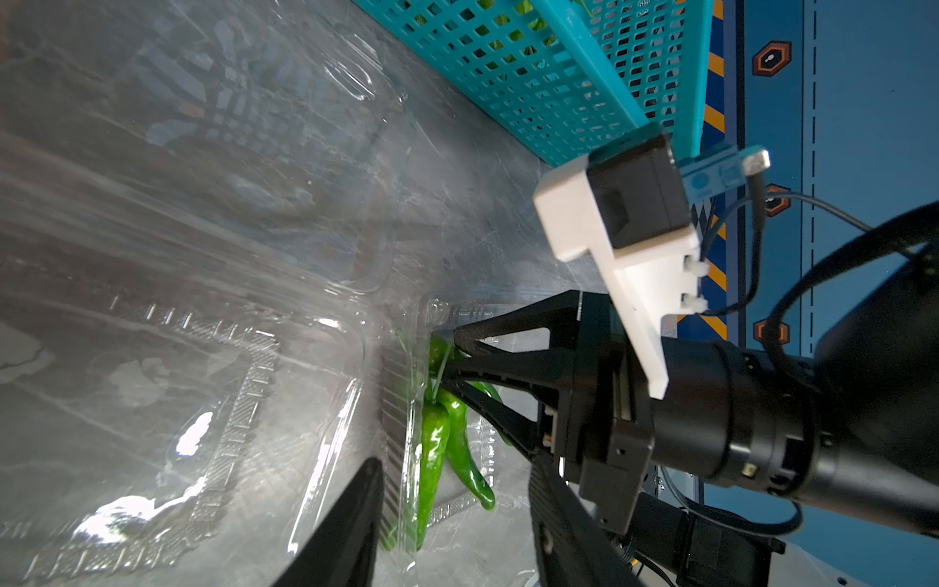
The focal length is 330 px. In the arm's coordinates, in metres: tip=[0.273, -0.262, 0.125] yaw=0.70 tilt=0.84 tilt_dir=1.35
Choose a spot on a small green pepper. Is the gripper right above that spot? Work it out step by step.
Small green pepper: at (458, 447)
Where the gripper would land: (326, 390)
Offset right in the image ≈ 0.081 m
Offset up in the image ≈ -0.048 m
Image right, in the arm's axes = (cos(yaw), sin(yaw)) = (cos(0.70), sin(0.70)) = (0.765, 0.644)
Image up, in the arm's axes = (-sin(yaw), cos(yaw)) = (-0.644, 0.765)
Move = offset right × image right + offset up × image up = 0.081 × (0.765, 0.644) + (-0.048) × (-0.644, 0.765) = (0.093, 0.015) m
Goal = tip + move = (0.273, -0.262) + (0.093, 0.015) = (0.366, -0.247) m
Distance to move = √(0.093² + 0.015²) = 0.094 m
Lined up (within 0.02 m)? 0.094 ≥ 0.02, so no
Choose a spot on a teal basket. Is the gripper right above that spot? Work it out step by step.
Teal basket: at (572, 78)
Where the gripper would land: (326, 390)
Offset right in the image ≈ 0.094 m
Offset up in the image ≈ 0.154 m
Image right, in the arm's axes = (cos(yaw), sin(yaw)) = (cos(0.70), sin(0.70)) = (0.765, 0.644)
Image up, in the arm's axes = (-sin(yaw), cos(yaw)) = (-0.644, 0.765)
Move = offset right × image right + offset up × image up = 0.094 × (0.765, 0.644) + 0.154 × (-0.644, 0.765) = (-0.027, 0.178) m
Goal = tip + move = (0.273, -0.262) + (-0.027, 0.178) = (0.246, -0.084) m
Distance to move = √((-0.027)² + 0.178²) = 0.180 m
Lined up (within 0.02 m)? 0.180 ≥ 0.02, so no
